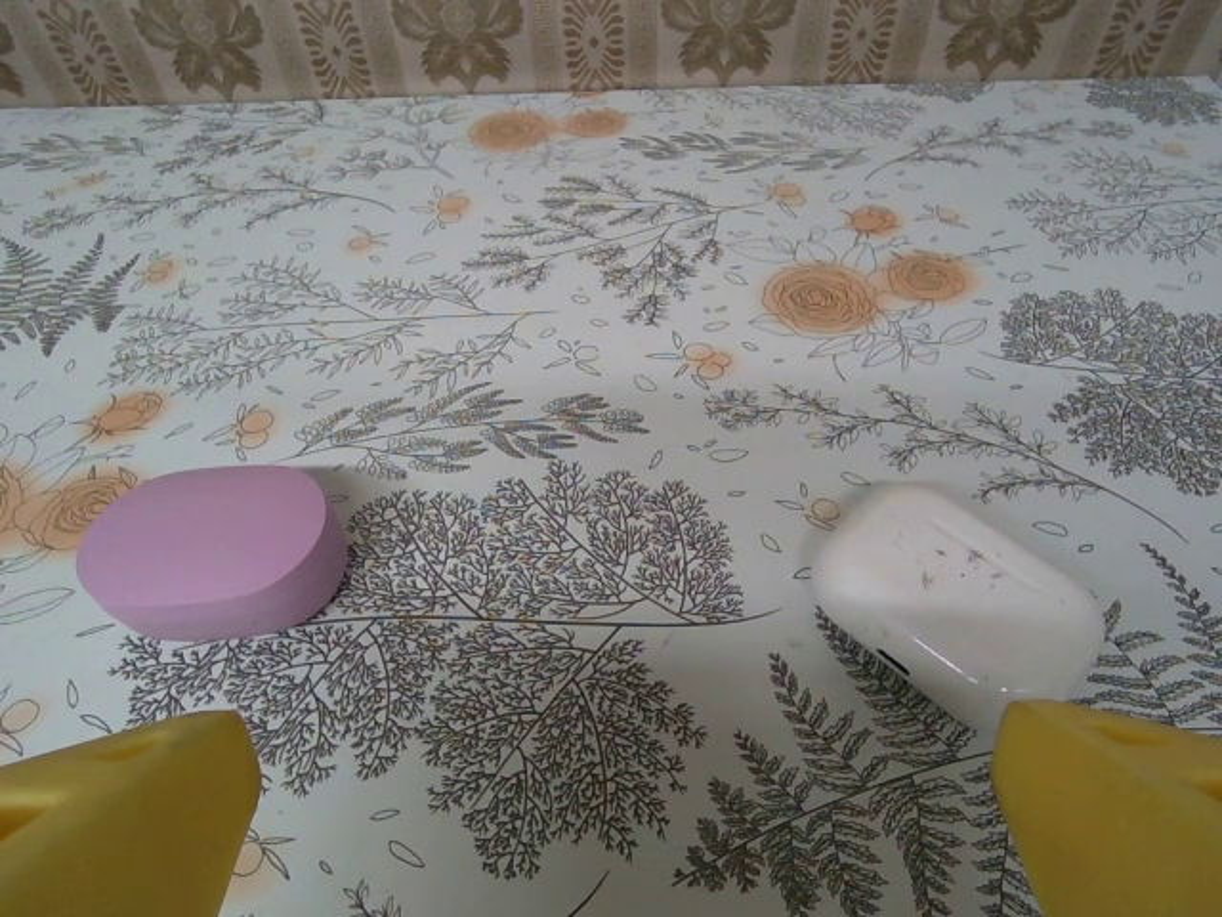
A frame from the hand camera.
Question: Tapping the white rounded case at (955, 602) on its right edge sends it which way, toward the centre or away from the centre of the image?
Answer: Toward the centre

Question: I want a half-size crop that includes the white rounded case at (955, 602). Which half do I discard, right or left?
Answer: Left

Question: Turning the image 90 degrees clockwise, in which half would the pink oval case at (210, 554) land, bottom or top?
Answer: Top

